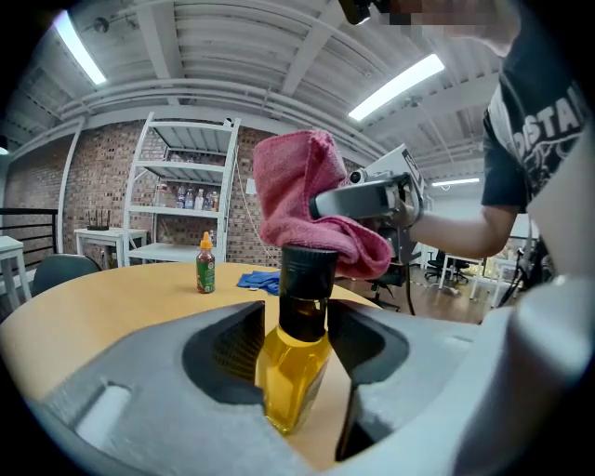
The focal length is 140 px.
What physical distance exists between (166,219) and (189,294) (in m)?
1.771

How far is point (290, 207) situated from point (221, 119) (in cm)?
244.0

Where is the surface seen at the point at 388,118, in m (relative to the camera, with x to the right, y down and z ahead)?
(1.507, -1.918, 1.674)

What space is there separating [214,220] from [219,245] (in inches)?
27.53

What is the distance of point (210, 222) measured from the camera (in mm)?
1655

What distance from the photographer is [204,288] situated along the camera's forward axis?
1.152ft

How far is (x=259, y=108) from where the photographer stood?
1.491 m

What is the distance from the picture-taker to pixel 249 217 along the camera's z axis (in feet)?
6.044

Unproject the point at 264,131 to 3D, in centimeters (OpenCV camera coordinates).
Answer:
(-48.6, -154.8, 180.7)

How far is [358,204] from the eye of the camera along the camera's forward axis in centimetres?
10.9

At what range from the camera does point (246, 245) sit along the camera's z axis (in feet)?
6.091

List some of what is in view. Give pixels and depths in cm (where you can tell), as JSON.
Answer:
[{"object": "cap", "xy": [309, 266], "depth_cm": 7.0}, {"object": "bottle", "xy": [291, 372]}]

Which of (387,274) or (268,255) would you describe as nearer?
(387,274)

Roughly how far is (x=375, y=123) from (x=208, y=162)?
2.796 meters

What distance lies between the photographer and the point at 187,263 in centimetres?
56.6

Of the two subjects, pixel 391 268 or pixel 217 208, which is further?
pixel 391 268

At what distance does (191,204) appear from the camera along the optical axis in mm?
1105

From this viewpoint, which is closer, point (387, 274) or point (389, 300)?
point (387, 274)
